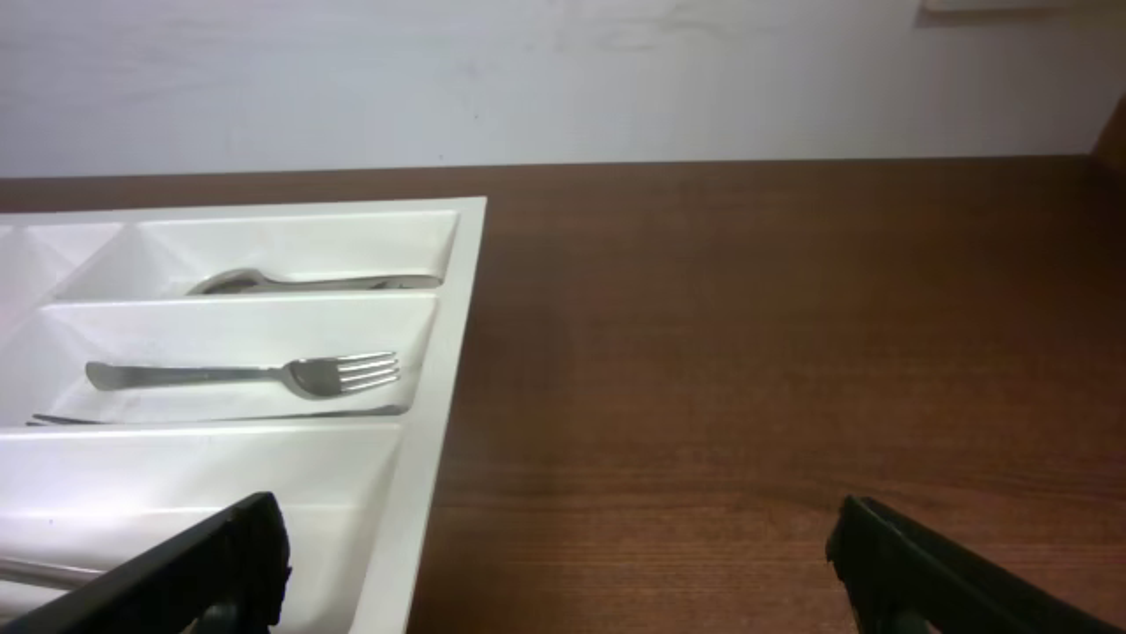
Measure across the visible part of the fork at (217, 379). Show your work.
Real size ~ 18.6 cm
Edges: (92, 383), (398, 374)
Size in pixels = sqrt((398 - 92)**2 + (383 - 374)**2) = 306 px
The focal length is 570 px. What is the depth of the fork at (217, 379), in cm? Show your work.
Depth = focal length * real size / size in pixels = 570 * 18.6 / 306 = 34.6 cm
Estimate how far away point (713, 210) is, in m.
0.515
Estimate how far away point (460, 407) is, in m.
0.329
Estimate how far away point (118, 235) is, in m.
0.413
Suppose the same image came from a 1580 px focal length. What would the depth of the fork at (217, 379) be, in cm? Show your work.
Depth = focal length * real size / size in pixels = 1580 * 18.6 / 306 = 96.0 cm
